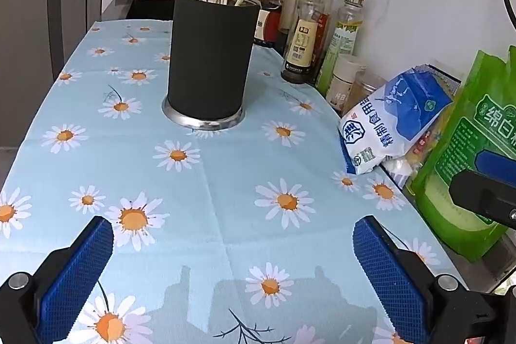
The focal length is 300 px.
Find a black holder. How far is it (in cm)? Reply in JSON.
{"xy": [209, 60], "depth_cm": 35.0}
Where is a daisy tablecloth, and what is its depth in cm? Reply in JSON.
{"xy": [215, 191], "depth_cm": 30.6}
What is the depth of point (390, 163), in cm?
37.0
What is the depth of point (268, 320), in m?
0.197
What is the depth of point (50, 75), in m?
1.282
